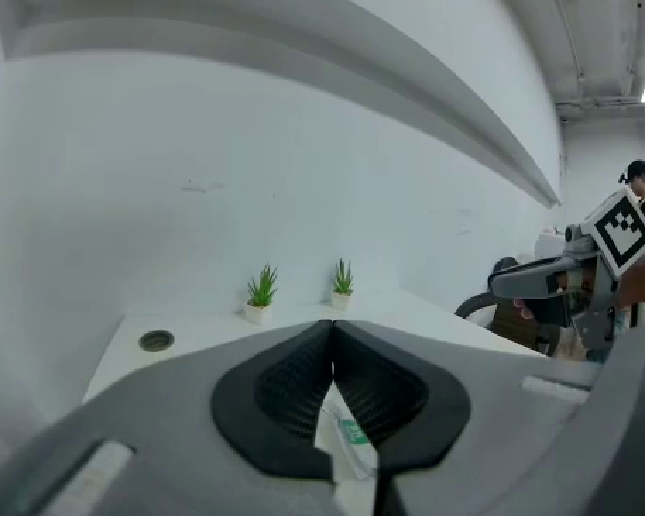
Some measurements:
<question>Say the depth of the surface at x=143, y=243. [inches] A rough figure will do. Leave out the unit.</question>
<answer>15</answer>
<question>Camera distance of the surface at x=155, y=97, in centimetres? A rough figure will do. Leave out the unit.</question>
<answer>30</answer>
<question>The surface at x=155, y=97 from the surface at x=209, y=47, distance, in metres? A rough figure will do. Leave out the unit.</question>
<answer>0.17</answer>
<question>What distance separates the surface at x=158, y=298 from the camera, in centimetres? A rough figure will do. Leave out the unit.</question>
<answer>42</answer>
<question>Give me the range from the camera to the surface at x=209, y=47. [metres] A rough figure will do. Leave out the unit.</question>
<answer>0.30</answer>
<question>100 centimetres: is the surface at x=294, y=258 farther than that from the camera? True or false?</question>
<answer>False</answer>
